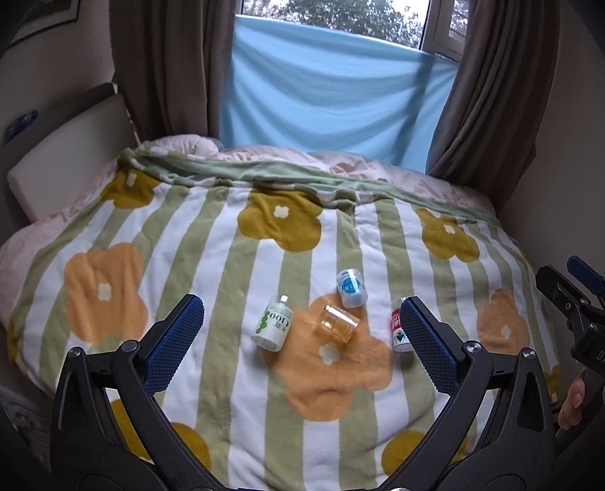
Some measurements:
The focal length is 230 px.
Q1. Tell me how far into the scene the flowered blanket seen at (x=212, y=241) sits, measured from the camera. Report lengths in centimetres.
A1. Estimated at 57.8 cm.

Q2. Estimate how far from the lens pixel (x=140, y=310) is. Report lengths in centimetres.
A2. Its depth is about 41.9 cm.

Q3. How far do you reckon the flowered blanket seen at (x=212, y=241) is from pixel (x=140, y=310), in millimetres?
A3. Best guess: 261 mm.

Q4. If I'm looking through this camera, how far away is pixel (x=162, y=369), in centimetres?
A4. 6.7 cm.

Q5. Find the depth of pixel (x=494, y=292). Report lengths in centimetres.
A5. 53.3 cm from the camera.

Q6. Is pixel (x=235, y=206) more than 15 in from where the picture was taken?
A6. Yes

